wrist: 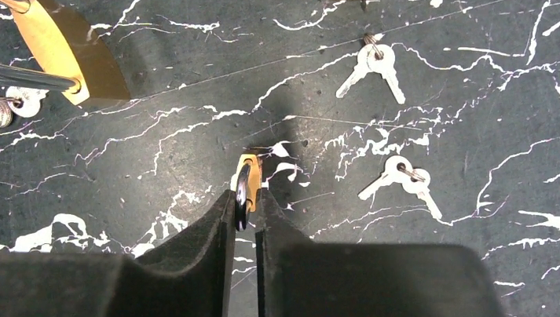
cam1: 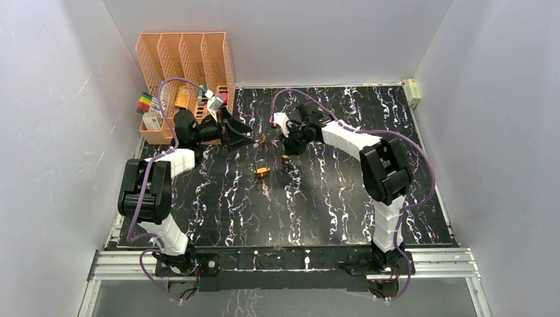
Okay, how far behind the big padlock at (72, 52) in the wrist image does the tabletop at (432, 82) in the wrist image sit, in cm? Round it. roughly 5 centimetres
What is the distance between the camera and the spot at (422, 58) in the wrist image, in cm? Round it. roughly 19 centimetres
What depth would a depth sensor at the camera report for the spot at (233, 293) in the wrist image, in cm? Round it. roughly 21 centimetres
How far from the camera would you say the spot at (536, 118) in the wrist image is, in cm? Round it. roughly 20 centimetres
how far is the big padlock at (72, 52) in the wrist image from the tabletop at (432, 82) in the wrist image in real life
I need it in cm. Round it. roughly 18 centimetres
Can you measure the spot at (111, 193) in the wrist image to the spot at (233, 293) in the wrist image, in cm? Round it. roughly 10 centimetres
